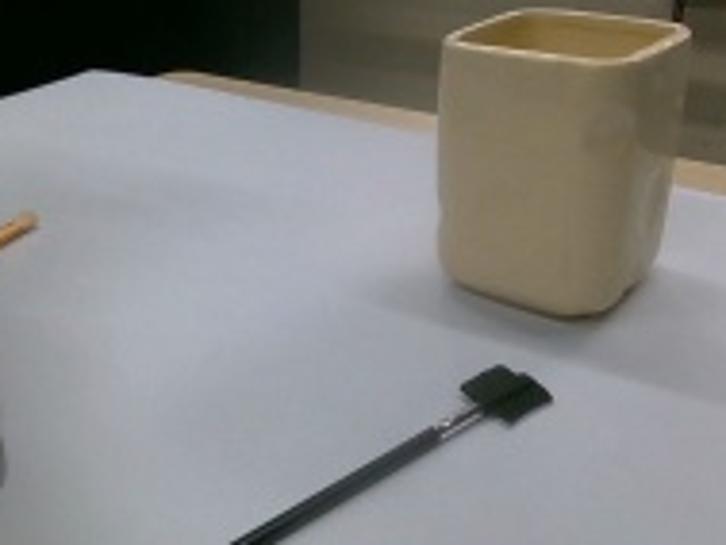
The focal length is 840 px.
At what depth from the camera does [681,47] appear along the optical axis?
0.33 m

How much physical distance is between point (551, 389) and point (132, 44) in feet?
4.98

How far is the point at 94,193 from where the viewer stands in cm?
49.2

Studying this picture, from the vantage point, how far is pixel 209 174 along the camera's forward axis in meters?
0.51

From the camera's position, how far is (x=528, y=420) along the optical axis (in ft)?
0.97

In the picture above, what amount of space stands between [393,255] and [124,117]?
30.7 centimetres

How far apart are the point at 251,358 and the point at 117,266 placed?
114 mm

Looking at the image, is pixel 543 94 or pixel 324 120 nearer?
pixel 543 94

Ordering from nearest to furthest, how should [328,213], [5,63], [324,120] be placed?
[328,213] < [324,120] < [5,63]

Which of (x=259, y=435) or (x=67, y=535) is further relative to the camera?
(x=259, y=435)

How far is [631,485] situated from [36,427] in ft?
0.67

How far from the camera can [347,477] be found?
0.27 m

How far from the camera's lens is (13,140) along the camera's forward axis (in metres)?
0.58

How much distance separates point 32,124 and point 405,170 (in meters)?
0.29

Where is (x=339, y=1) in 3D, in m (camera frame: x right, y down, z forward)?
(-0.052, -0.594, 1.825)

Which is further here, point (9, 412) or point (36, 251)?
point (36, 251)

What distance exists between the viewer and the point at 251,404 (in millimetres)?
306

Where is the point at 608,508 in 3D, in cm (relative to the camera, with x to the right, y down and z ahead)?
(7.5, 7.2, 25.8)

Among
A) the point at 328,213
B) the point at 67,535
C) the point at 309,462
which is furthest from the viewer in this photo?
the point at 328,213

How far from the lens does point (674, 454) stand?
0.28m

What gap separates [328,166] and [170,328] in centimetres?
19.8

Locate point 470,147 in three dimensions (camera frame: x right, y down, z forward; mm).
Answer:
(43, -50, 338)

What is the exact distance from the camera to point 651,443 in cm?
28.4
